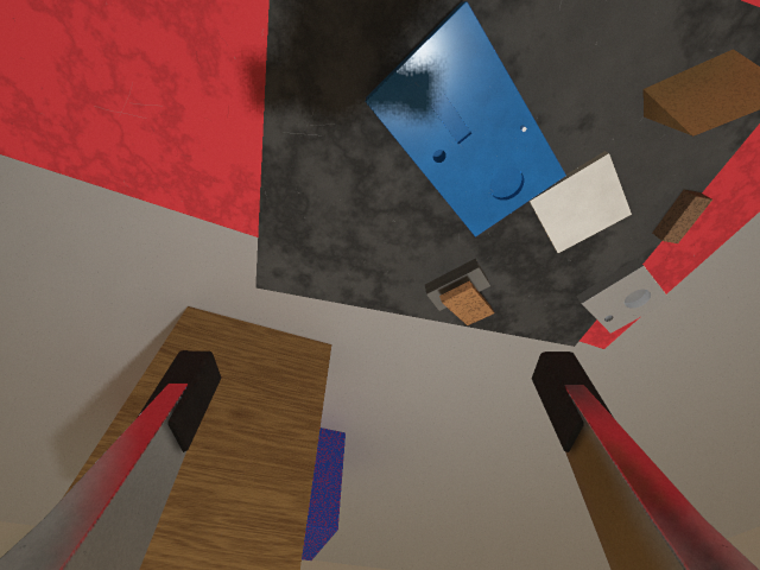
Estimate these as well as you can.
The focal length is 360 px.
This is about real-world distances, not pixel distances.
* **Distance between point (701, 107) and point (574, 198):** 13 cm
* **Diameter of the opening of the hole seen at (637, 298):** 4 cm
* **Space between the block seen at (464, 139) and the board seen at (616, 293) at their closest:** 19 cm
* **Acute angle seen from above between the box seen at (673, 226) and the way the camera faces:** 10 deg
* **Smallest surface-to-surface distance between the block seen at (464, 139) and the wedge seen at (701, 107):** 9 cm
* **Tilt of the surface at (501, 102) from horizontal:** 0 deg
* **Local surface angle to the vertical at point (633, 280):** 89 deg
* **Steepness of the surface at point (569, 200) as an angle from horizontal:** 0 deg
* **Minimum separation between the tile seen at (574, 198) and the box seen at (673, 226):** 5 cm
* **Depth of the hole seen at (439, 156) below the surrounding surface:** 2 cm
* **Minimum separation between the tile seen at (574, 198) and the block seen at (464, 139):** 1 cm
